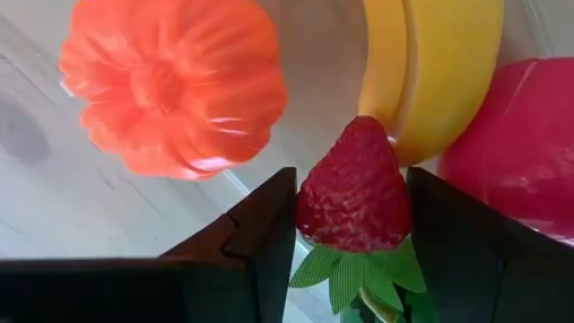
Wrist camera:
- Is the orange ribbed fruit @ 170,69 inside 1 inch of the manipulator's finger tips? (yes/no)
- no
- Operator check: the yellow banana left or right of TCP?
- right
- how much do we shift the wrist sideways to center the fingers on the red fruit @ 564,160
- right: 1.7 inches
- How far is the red strawberry from where the fingertips are?
- approx. 1.1 inches
- What is the distance between the camera and the yellow banana?
- approx. 2.9 inches
- How much should the hand move up or down, in its own frame, to line up with the red fruit @ 564,160?
- up: 0.8 inches
- Find how much the yellow banana is above or below the end effector axis, per the wrist camera.
- up: 2.0 inches
